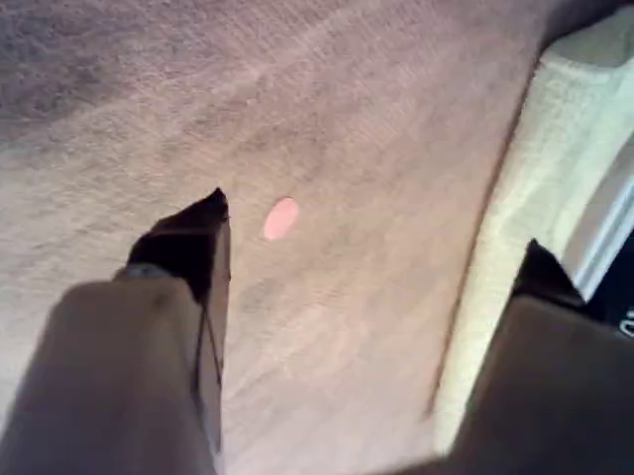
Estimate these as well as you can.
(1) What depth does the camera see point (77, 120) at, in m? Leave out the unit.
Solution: 0.079
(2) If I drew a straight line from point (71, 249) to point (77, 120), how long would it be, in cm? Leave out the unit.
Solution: 2.4
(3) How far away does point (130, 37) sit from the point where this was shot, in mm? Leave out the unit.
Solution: 78
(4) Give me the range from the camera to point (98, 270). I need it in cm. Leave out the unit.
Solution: 9.7
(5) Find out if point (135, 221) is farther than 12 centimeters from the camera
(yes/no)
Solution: no
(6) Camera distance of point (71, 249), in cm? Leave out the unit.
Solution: 9.1
